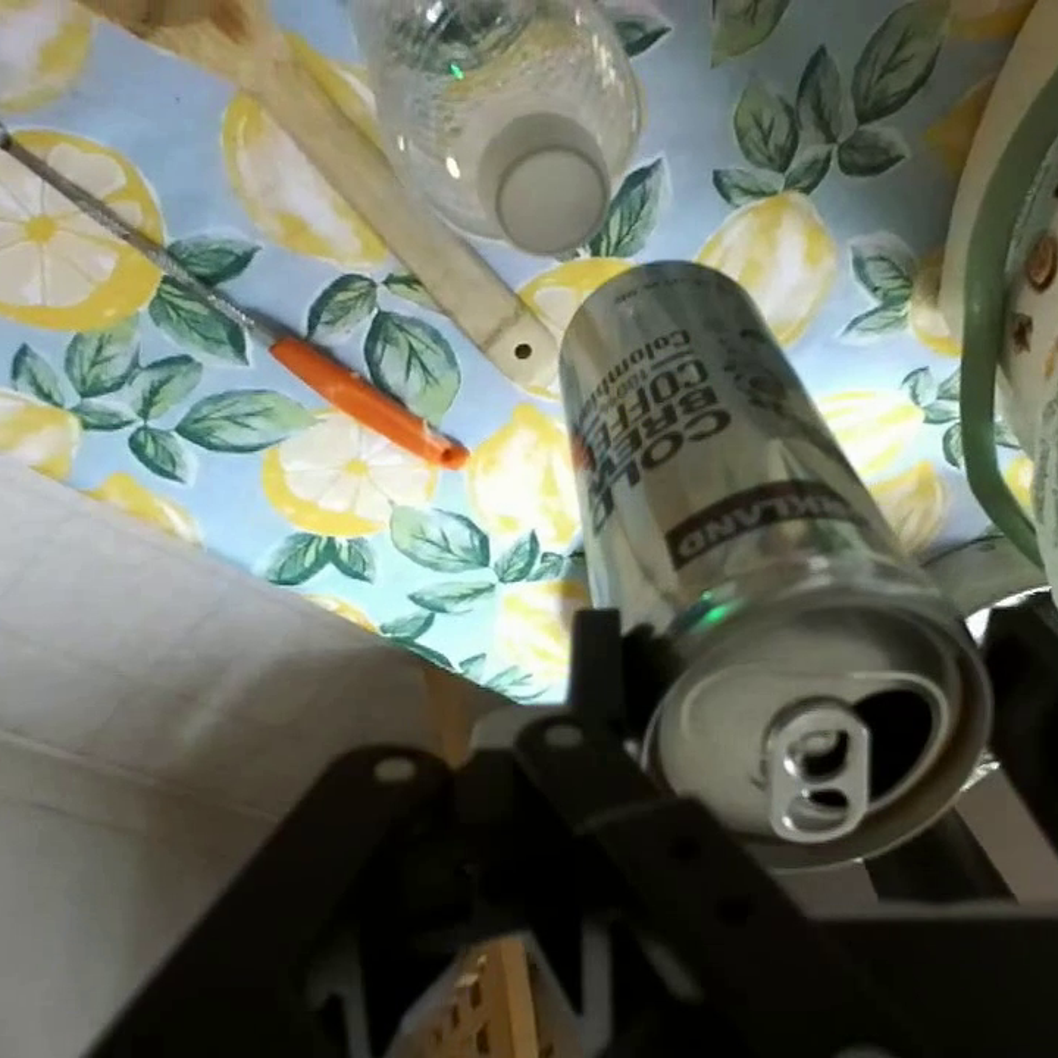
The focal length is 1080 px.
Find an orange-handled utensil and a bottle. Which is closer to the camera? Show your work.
Orange-handled utensil: pixel (357, 397), depth: about 45.8 cm
Bottle: pixel (504, 88), depth: about 23.4 cm
Depths: 23.4 < 45.8
Answer: bottle
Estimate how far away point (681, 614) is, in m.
0.155
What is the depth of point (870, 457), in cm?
58.0
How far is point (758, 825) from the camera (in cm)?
16.9
